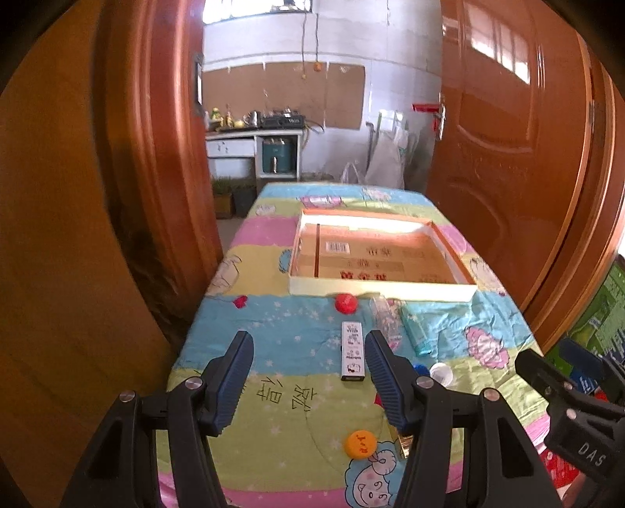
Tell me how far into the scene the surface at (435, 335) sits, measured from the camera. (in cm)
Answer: Maybe 28.3 cm.
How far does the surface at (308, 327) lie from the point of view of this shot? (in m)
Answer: Roughly 0.293 m.
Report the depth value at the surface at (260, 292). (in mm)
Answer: The depth is 337 mm.
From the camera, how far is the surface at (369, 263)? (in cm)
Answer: Maybe 39.6 cm.
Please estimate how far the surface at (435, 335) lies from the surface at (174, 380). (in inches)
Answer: Roughly 13.0 in.
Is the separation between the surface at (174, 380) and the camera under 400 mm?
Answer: yes
